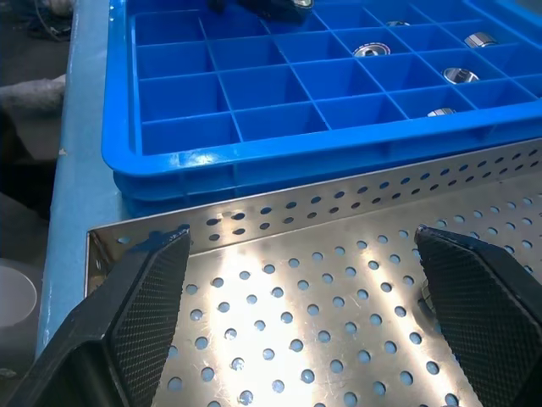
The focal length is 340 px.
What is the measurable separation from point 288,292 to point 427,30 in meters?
0.298

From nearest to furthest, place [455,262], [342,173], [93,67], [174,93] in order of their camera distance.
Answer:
[455,262]
[342,173]
[174,93]
[93,67]

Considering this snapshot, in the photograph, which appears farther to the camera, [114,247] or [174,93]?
[174,93]

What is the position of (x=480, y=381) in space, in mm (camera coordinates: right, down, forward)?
(47, 39, 72)

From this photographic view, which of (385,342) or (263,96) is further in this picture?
(263,96)

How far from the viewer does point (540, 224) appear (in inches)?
9.04

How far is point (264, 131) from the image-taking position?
0.781ft

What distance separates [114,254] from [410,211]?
188 mm

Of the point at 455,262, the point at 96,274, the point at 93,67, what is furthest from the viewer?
the point at 93,67

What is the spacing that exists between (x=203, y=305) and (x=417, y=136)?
0.153 m

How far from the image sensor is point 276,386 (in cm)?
15.7

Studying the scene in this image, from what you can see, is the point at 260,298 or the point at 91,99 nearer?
the point at 260,298

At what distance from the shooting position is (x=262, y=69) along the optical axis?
0.849 ft

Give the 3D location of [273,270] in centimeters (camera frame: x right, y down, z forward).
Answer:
(0.5, 3.9, 19.6)

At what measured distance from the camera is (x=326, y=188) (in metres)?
0.190

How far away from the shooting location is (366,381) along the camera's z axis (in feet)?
0.530

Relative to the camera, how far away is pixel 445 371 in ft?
0.546

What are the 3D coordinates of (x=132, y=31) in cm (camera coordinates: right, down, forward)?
(-10.5, -13.5, 26.1)

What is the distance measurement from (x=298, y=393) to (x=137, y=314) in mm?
119

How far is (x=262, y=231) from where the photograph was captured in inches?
8.04

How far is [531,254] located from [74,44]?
0.441 metres

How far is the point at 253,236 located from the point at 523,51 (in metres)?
0.312

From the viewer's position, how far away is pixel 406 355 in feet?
0.558
